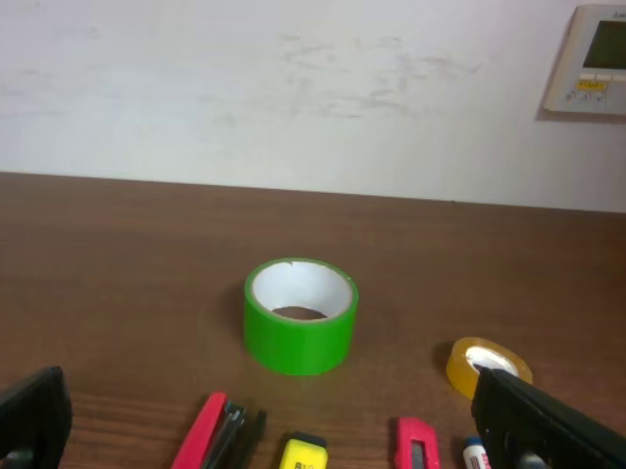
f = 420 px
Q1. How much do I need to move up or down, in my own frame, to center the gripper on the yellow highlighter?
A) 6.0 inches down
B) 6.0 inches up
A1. A

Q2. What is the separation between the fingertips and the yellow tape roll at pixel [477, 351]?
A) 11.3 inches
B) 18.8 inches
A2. A

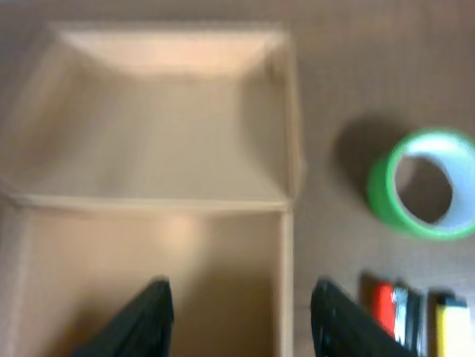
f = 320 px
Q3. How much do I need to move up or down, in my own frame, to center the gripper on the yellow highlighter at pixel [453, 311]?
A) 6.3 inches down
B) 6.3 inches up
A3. A

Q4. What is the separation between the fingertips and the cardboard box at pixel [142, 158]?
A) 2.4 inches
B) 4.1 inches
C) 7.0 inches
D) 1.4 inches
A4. C

